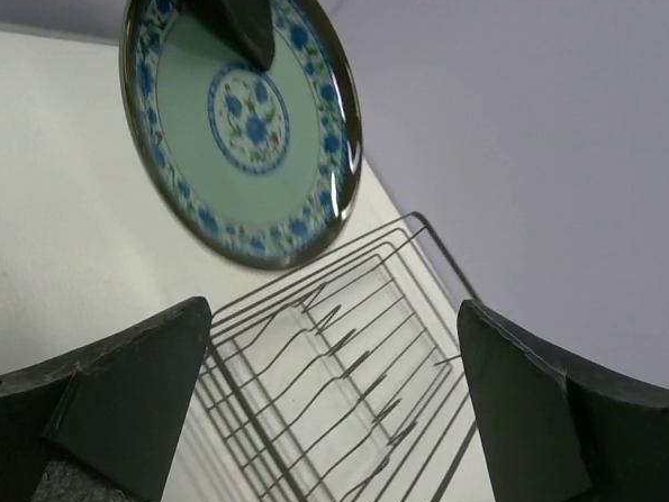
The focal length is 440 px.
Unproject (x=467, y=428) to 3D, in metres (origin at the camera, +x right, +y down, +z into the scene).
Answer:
(0.194, 0.260, 0.637)

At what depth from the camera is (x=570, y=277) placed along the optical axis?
67.5 cm

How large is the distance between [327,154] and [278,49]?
0.211 ft

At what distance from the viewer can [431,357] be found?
664mm

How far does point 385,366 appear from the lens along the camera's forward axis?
0.593m

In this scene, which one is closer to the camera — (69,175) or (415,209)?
(69,175)

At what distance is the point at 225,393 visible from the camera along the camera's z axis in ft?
1.427

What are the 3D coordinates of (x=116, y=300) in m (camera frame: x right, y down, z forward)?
(-0.204, 0.046, 0.416)

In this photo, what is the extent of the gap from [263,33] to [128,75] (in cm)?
7.6

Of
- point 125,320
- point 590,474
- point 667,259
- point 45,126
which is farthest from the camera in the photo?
point 667,259

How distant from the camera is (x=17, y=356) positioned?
34.7cm

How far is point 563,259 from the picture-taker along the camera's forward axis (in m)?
0.675

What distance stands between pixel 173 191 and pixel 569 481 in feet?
0.535

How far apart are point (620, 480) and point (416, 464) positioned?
1.781 ft

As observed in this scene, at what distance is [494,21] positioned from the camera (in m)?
0.658

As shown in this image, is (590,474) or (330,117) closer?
(590,474)

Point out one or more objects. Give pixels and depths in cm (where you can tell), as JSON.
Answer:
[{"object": "wire rack", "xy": [316, 323]}, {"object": "plate", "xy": [243, 121], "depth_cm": 21.9}]

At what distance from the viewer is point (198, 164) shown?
0.638ft
